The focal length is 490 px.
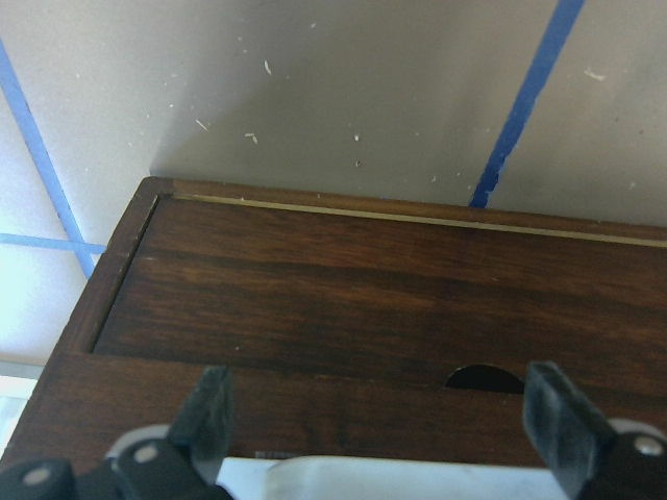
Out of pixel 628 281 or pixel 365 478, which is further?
pixel 628 281

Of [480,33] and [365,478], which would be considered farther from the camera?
[480,33]

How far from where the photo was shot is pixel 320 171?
25.6cm

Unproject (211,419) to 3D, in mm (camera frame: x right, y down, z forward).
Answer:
(-33, 43, 122)

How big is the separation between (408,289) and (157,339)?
0.11 meters

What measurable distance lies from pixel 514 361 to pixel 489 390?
20 millimetres

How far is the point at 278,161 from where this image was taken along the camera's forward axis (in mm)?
254

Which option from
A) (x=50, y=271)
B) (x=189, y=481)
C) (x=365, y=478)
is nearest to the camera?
(x=189, y=481)

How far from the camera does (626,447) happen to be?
0.10 m

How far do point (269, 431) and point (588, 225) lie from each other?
20.1 cm

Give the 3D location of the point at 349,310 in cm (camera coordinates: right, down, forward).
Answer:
(0.3, 2.8, 21.9)

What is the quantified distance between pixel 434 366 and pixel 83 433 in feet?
0.44

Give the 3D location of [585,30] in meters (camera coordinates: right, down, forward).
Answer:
(0.097, -0.087, 0.194)

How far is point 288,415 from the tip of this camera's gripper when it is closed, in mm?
41

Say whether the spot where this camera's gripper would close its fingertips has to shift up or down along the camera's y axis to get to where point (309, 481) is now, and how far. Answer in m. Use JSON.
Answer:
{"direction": "down", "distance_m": 0.046}

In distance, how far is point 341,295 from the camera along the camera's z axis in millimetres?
224

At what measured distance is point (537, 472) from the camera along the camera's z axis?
0.615ft

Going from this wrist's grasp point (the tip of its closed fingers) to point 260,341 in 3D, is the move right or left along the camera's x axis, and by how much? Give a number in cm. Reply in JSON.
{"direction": "left", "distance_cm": 4.6}

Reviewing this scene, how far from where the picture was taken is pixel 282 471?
0.557 feet

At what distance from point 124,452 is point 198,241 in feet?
0.50

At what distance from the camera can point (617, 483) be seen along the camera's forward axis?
7.8cm

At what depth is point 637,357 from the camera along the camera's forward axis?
21.6cm

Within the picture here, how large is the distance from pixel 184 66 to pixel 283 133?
5.4 cm

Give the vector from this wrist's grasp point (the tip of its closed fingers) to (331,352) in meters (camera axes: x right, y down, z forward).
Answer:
(-0.016, 0.005, 0.044)

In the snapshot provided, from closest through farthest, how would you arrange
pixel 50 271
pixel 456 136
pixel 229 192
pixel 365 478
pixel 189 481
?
pixel 189 481 → pixel 365 478 → pixel 456 136 → pixel 229 192 → pixel 50 271

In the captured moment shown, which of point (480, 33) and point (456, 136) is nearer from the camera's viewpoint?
point (480, 33)

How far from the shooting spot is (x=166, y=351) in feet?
0.65
